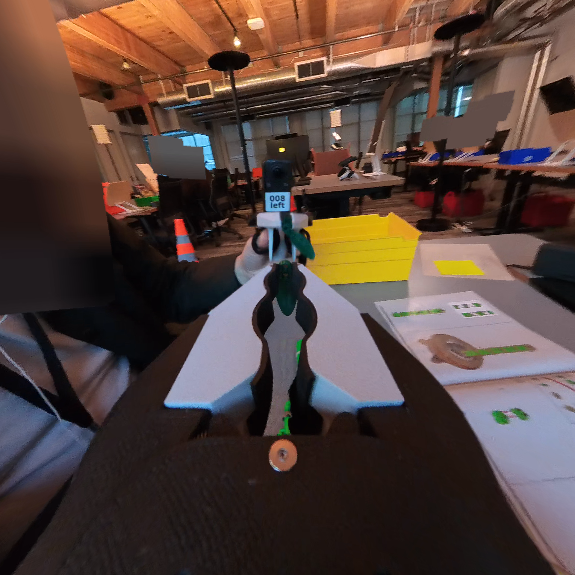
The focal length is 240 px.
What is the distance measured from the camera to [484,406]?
9.28 inches

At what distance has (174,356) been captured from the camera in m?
0.077

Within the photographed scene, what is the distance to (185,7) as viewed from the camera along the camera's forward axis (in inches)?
152.52

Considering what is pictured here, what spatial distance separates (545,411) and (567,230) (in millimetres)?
3514

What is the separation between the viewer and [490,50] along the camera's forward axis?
469.3cm

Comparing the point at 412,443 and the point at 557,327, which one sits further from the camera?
the point at 557,327

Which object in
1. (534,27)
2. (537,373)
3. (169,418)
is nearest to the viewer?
(169,418)

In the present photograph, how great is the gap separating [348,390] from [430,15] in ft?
24.765

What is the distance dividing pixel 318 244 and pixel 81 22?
557.9cm

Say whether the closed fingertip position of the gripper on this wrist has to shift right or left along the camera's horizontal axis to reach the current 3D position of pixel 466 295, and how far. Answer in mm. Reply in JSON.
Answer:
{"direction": "right", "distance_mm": 322}

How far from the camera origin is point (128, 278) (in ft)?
1.371

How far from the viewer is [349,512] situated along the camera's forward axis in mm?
43

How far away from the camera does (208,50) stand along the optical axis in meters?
4.632

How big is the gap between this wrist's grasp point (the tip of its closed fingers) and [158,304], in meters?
0.408

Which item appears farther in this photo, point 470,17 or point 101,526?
point 470,17

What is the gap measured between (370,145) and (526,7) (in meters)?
5.268

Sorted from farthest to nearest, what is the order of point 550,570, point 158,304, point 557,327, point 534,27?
point 534,27 > point 158,304 > point 557,327 > point 550,570

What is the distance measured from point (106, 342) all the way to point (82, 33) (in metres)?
5.591

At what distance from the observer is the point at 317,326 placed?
0.089 meters

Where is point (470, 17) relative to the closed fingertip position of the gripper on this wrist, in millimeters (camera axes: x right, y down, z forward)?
(1605, -2358, 1966)

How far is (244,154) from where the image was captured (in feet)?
8.913

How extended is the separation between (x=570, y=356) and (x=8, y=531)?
623 mm

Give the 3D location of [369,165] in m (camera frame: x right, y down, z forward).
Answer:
(0.764, -1.132, 2.243)

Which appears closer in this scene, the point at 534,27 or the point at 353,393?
the point at 353,393

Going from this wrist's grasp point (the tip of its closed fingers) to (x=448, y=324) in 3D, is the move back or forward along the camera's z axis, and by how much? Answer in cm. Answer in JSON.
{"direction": "forward", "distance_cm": 21.4}

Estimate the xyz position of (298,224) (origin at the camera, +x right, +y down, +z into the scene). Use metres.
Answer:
(0.012, -0.069, 0.262)

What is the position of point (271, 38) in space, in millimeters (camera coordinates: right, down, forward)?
(-297, -4713, 4560)
